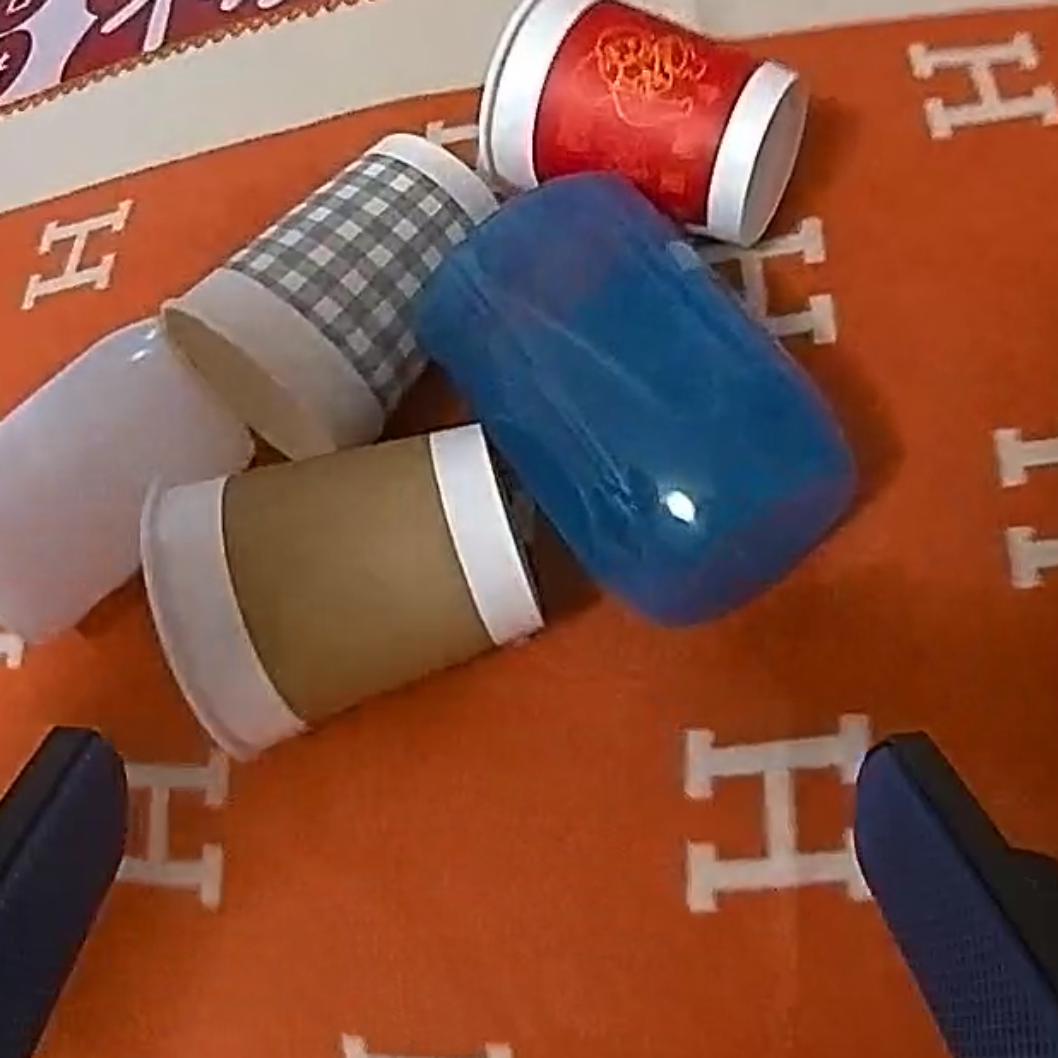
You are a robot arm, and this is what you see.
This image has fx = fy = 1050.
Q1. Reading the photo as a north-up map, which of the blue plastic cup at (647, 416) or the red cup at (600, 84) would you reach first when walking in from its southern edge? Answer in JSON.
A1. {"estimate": "the blue plastic cup"}

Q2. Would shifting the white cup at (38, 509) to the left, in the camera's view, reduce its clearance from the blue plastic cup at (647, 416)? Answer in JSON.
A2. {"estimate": "no"}

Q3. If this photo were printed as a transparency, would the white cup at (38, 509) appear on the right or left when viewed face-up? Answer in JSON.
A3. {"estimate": "left"}

